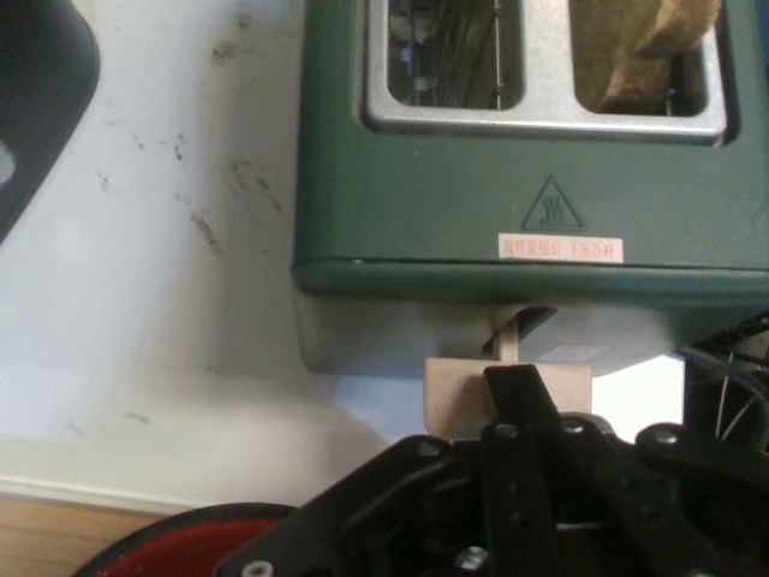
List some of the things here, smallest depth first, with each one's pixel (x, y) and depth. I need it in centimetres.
1. green toaster: [457, 186]; 17.6 cm
2. bread slice: [624, 51]; 19.9 cm
3. black plastic object: [49, 63]; 30.3 cm

